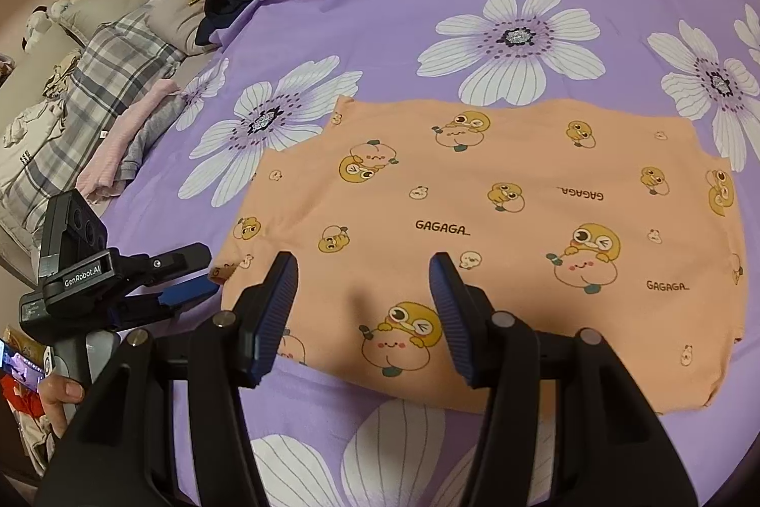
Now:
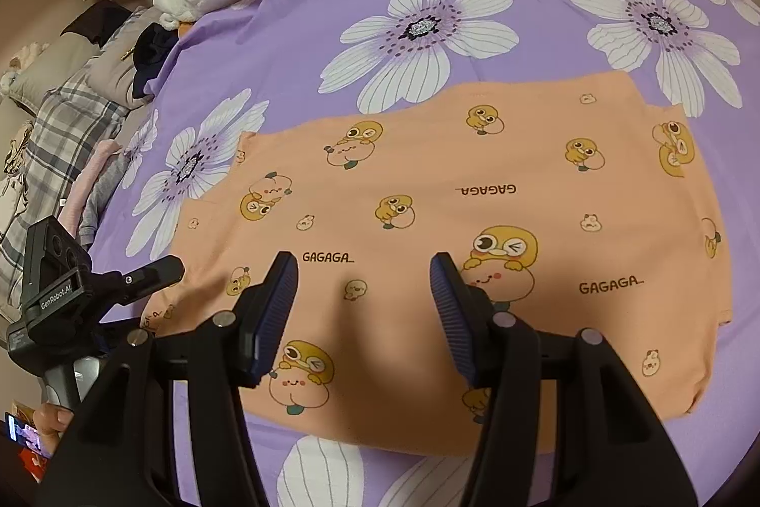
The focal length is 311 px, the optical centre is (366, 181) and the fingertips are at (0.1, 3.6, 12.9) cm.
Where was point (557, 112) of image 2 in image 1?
[637, 141]
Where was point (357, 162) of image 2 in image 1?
[467, 147]
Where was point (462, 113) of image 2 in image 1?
[563, 124]
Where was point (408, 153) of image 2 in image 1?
[515, 148]
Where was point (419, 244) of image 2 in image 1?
[528, 228]
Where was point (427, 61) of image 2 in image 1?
[524, 69]
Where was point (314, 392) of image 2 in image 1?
[414, 355]
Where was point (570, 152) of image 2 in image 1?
[644, 177]
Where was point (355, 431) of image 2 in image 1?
[446, 395]
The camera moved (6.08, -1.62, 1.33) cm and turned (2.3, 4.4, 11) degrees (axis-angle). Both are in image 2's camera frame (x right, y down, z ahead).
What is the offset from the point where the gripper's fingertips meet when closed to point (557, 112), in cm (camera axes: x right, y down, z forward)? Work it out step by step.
In image 1: (637, 141)
Lens distortion: too large to triangulate
Estimated depth ≈ 17.5 cm
Right of the camera ≈ 12.8 cm
Down from the camera ≈ -4.6 cm
From the fingertips = (right, down, depth) − fingertips = (12.8, -4.6, 17.5) − (0.1, 3.6, 12.9) = (12.7, -8.2, 4.6) cm
Is that point where the fingertips would close? no
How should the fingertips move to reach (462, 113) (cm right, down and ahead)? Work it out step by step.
In image 1: (563, 124)
Lens distortion: too large to triangulate
Estimated depth ≈ 20.4 cm
Right of the camera ≈ 6.6 cm
Down from the camera ≈ -4.7 cm
From the fingertips = (right, down, depth) − fingertips = (6.6, -4.7, 20.4) − (0.1, 3.6, 12.9) = (6.5, -8.3, 7.5) cm
Is that point where the fingertips would close? no
